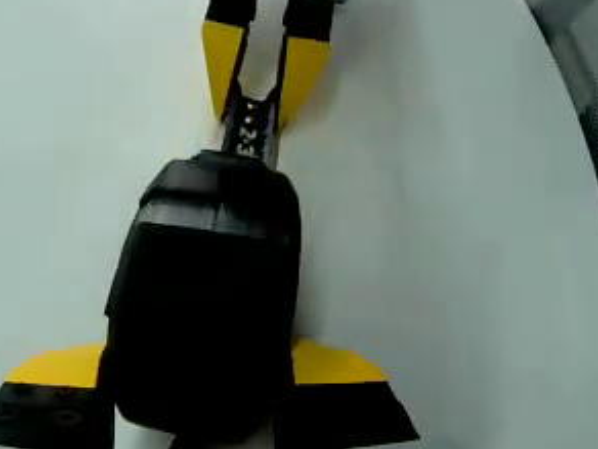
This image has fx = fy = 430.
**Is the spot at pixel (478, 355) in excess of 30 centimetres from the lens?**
No.

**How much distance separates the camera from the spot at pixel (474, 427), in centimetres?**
18 centimetres.

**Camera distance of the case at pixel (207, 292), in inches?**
3 inches.

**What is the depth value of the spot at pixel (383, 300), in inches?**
8 inches.

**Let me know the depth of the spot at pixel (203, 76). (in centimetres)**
23 centimetres.

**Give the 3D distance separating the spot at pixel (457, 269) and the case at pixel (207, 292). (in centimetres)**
16 centimetres.

